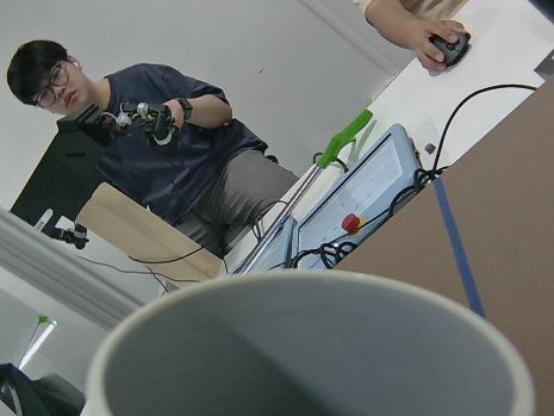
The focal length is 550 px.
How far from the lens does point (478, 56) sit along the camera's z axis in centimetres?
94.6

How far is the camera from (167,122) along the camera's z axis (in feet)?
4.546

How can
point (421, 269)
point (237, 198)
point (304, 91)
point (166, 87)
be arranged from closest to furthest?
point (421, 269) → point (237, 198) → point (166, 87) → point (304, 91)

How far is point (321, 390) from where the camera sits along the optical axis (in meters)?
0.154

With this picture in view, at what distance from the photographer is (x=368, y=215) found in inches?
33.25

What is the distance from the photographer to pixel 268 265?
109.6 centimetres

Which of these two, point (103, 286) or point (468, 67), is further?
point (468, 67)

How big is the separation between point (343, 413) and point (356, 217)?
27.55 inches

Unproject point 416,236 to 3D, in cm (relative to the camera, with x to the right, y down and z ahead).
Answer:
(13.9, 2.9, 55.9)

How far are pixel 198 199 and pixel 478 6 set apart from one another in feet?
3.156

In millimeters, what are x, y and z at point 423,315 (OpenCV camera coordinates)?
(36, 26, 137)

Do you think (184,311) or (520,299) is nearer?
(184,311)

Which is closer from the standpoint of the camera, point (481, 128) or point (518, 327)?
point (518, 327)

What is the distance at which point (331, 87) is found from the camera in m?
2.507

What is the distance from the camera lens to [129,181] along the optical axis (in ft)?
5.674

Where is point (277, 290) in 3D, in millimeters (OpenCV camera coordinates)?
(0, 22, 147)

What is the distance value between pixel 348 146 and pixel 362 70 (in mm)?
1385

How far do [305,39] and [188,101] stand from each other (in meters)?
1.072

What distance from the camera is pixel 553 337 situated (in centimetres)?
35.5

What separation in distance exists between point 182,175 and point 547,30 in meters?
1.140

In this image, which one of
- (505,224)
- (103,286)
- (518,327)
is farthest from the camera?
(103,286)

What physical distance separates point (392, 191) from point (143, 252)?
823mm

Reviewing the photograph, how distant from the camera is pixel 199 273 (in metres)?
1.467
